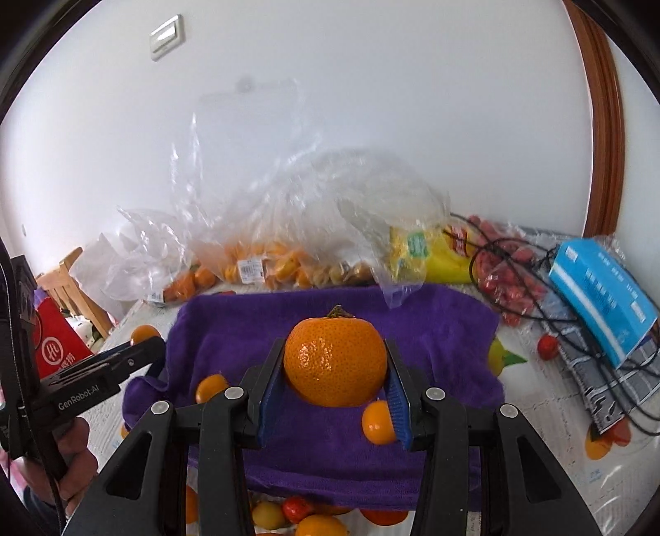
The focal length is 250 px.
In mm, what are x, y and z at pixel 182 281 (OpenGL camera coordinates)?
(-261, -1, -379)

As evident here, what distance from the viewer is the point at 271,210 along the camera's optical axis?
280mm

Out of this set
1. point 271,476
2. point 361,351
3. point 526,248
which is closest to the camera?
point 361,351

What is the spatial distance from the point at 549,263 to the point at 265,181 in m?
0.393

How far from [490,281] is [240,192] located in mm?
309

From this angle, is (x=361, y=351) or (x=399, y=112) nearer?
(x=361, y=351)

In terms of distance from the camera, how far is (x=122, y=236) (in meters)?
0.514

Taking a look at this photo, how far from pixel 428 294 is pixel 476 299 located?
5.5cm

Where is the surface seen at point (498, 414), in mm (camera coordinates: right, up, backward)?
(53, -43, -61)

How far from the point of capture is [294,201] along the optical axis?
0.882 ft

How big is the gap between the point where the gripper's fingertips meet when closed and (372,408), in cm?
7.7

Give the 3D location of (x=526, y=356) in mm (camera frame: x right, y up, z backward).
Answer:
(195, -77, -196)

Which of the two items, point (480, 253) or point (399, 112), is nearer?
point (480, 253)

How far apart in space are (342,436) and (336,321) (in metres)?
0.133

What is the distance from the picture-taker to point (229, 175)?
26.7 centimetres

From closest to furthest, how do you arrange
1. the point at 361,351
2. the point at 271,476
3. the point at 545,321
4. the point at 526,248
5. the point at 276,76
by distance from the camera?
1. the point at 361,351
2. the point at 271,476
3. the point at 545,321
4. the point at 526,248
5. the point at 276,76

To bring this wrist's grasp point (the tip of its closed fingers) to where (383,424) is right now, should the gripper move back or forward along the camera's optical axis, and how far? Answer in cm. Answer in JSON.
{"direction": "forward", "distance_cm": 3.0}

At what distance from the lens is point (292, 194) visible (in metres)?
0.263

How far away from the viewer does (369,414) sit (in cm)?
16.8

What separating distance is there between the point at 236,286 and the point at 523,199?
524 mm

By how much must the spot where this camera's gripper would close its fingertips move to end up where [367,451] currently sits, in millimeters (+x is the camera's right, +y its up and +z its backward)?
(24, -96, -35)

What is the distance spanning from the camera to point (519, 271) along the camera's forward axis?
244 mm

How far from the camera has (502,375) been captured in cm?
18.9

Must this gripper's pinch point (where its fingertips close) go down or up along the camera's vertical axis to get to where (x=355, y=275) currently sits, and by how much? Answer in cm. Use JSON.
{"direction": "up", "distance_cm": 4.3}

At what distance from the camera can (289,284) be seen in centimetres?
35.7

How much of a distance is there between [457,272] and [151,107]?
63.5cm

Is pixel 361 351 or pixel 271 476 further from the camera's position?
pixel 271 476
